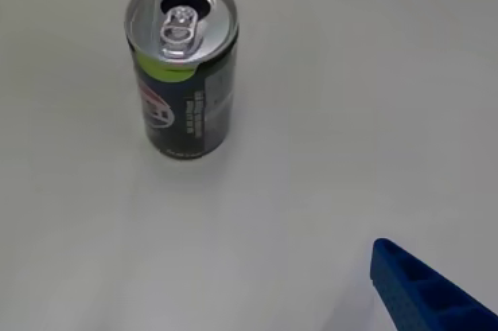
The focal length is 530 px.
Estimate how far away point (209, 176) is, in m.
0.314
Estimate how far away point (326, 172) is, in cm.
31.4
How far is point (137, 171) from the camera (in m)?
0.317
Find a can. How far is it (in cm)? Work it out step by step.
Pixel: (183, 46)
Opposite edges: (135, 67), (233, 67)
Apparent size = 233 - 135 = 98 px
True size ≈ 4.7 cm
Depth = focal length * true size / apparent size = 530 * 4.7 / 98 = 25.4 cm
